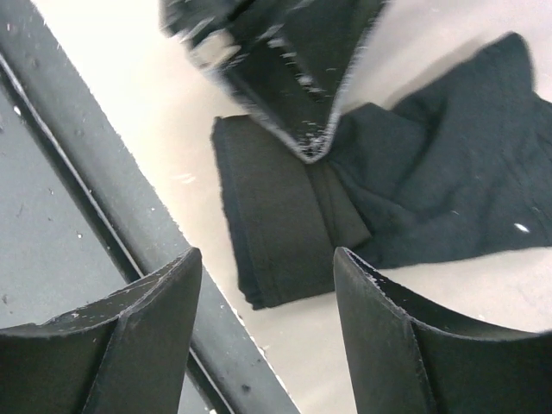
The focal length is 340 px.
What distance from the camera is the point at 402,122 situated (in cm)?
17.9

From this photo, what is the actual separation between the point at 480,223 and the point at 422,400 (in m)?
0.140

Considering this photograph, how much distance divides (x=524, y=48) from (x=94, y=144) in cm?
24.4

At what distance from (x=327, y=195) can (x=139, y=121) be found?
0.112 m

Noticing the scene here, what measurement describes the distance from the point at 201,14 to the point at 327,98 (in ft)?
0.226

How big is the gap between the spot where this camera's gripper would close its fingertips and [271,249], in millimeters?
29

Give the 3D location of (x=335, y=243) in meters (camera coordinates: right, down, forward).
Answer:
(0.031, 0.018, 0.178)

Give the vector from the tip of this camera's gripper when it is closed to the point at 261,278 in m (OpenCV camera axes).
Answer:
(-0.004, 0.016, 0.029)

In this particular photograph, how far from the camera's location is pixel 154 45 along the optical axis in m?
0.188

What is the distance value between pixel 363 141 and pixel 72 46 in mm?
170

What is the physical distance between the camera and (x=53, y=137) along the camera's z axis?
0.658 feet

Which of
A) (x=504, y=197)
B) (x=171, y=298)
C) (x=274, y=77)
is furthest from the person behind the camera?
(x=504, y=197)

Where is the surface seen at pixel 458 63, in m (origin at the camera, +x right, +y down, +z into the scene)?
(0.104, -0.083, 0.190)

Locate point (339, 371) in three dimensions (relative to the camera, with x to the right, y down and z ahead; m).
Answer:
(0.036, 0.093, 0.193)

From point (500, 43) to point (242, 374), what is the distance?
0.234 m

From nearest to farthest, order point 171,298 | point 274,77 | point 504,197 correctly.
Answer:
point 171,298
point 274,77
point 504,197

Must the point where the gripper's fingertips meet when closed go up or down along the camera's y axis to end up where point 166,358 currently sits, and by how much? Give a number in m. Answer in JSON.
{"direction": "down", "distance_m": 0.023}

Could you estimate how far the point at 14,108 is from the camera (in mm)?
187

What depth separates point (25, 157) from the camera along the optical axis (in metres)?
0.187

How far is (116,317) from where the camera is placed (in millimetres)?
75

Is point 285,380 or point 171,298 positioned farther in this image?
point 285,380

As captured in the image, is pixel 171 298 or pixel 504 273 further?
pixel 504 273

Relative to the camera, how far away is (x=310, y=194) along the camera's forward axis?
0.583 ft

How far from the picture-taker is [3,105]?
0.186 m

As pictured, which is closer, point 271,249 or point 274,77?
point 274,77

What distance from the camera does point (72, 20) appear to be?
0.187 meters

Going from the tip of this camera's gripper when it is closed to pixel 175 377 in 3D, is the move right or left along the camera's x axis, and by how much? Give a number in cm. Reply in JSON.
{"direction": "left", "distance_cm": 2.9}
